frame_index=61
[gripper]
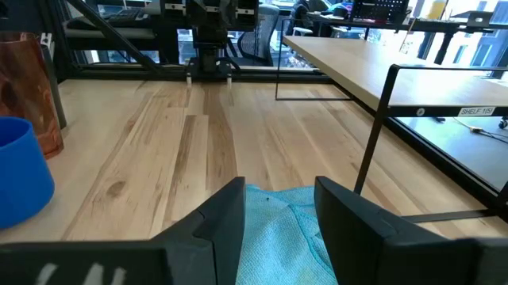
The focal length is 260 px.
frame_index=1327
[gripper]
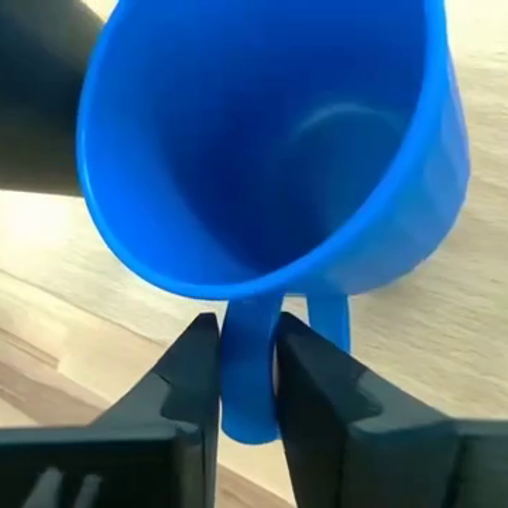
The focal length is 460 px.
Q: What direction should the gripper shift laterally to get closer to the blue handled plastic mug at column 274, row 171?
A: Right.
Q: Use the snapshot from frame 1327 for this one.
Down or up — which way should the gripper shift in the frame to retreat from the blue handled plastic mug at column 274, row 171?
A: Down.
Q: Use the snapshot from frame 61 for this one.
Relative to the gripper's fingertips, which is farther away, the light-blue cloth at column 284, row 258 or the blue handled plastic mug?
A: The blue handled plastic mug.
